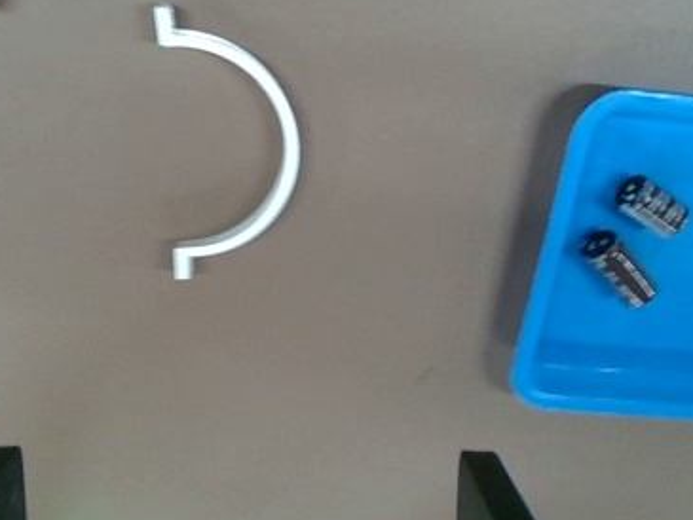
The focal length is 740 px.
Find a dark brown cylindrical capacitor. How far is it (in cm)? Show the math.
Position in the image: (604, 249)
Opposite edges: (591, 234), (647, 300)
Size in the image = √((647 − 591)² + (300 − 234)²) = 87 px
Real size ≈ 6.8 cm
Depth = focal length × real size / size in the image = 740 × 6.8 / 87 = 57.8 cm
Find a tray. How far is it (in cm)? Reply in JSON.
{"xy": [680, 355], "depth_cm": 62.2}
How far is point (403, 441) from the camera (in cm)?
64.1
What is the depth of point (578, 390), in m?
0.604
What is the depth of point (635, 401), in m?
0.602
